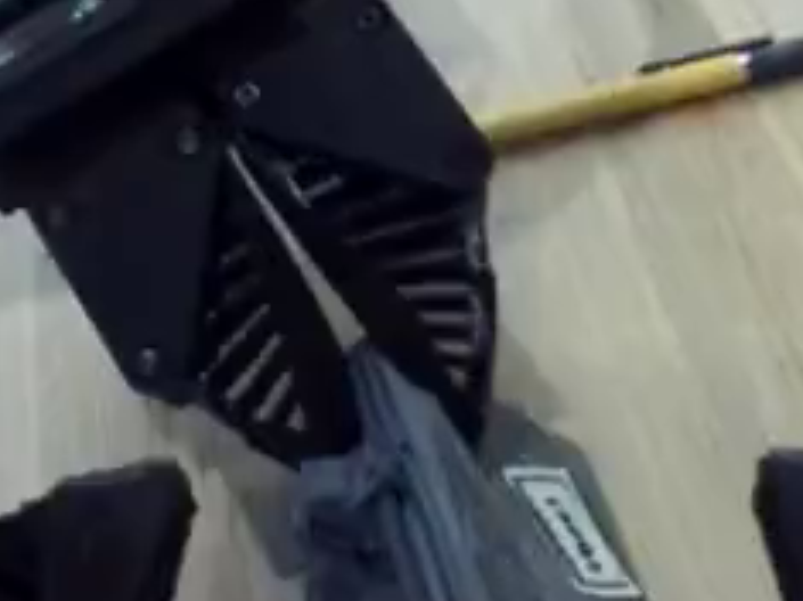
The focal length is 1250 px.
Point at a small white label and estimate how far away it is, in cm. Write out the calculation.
Pixel: (545, 486)
Edges: (530, 464), (616, 596)
Size in pixels = sqrt((616 - 530)**2 + (596 - 464)**2) = 158 px
Actual size ~ 3.5 cm
Distance from the camera = focal length * actual size / size in pixels = 1250 * 3.5 / 158 = 27.7 cm
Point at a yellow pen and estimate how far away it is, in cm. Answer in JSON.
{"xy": [767, 59], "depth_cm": 38.7}
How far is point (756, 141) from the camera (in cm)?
38.3
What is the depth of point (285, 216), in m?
0.261
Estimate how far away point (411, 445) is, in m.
0.238
